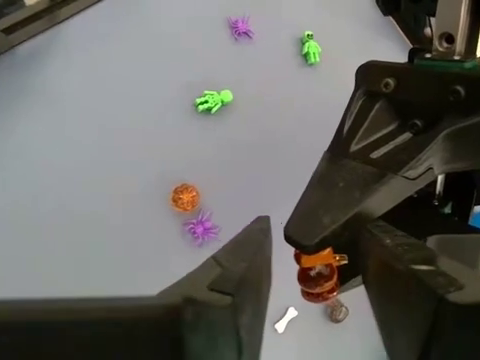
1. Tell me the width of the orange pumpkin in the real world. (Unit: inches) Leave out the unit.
0.9
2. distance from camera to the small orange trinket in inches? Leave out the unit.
3.7
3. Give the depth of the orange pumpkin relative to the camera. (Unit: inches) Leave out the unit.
10.6
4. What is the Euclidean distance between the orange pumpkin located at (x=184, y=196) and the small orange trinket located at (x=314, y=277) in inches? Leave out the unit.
7.8
